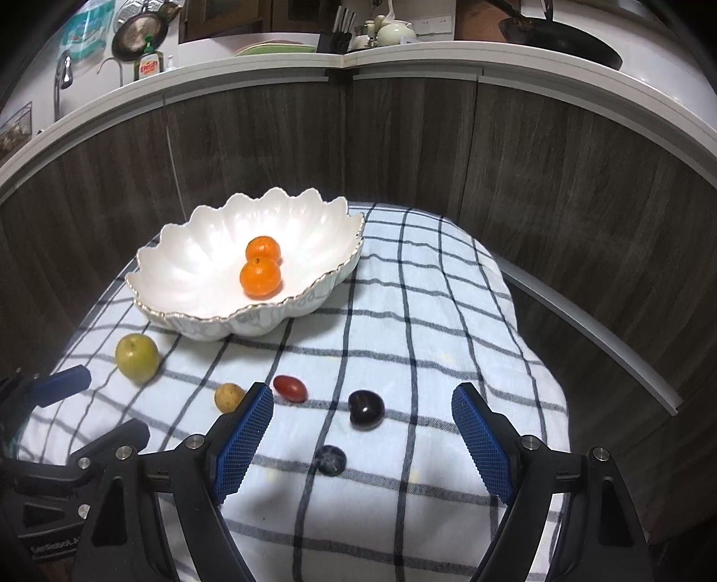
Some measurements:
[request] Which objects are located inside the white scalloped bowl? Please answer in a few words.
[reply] Two orange citrus fruits
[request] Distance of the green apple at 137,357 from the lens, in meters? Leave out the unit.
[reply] 0.184
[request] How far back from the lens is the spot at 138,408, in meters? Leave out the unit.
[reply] 0.181
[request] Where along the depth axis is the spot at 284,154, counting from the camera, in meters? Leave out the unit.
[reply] 0.578
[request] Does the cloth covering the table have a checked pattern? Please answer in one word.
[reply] Yes
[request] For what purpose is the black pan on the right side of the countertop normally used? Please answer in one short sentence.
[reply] It is normally used for cooking food.
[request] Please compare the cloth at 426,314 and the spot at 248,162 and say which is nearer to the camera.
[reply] cloth at 426,314
